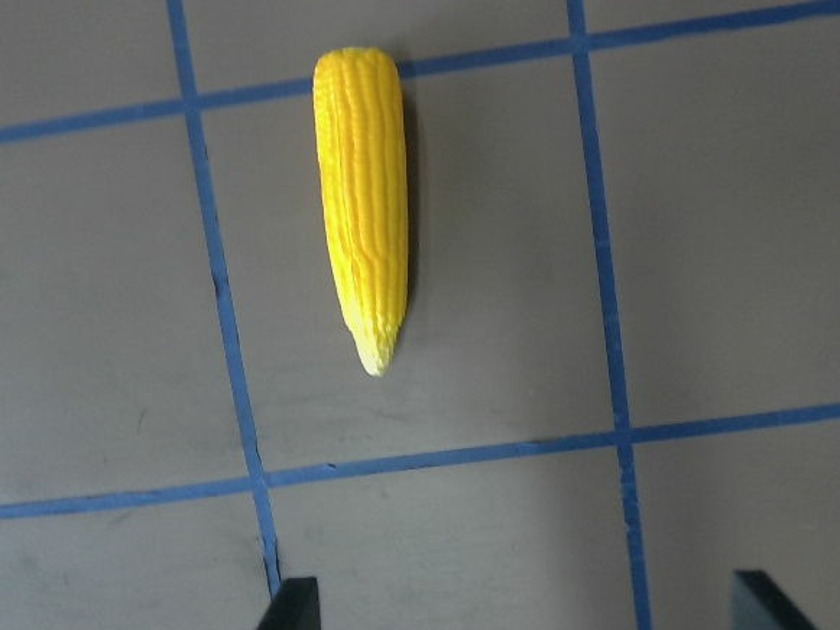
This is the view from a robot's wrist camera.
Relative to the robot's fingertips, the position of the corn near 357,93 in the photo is higher.
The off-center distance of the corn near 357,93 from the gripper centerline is 74 mm to the left.
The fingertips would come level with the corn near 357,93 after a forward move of 240 mm.
